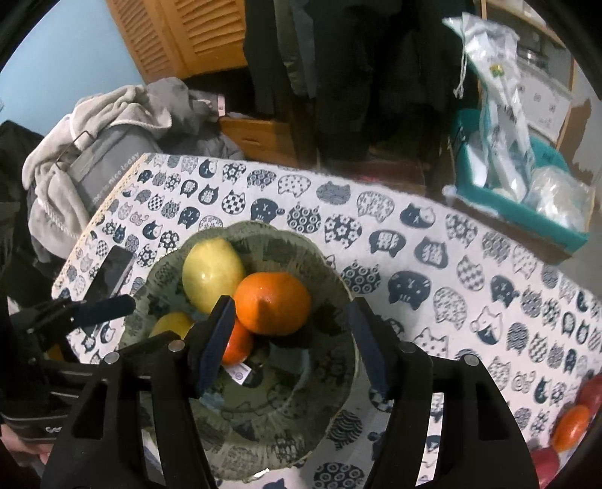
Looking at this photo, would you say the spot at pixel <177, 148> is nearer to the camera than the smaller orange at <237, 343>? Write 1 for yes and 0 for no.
0
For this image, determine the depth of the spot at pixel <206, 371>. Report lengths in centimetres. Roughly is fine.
7 cm
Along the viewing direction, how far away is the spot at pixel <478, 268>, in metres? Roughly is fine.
0.18 m
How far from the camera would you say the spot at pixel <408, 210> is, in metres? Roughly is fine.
0.23 m
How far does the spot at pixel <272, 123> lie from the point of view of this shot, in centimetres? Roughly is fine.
66 cm
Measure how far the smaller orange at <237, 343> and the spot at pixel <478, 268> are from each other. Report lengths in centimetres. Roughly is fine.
25 cm
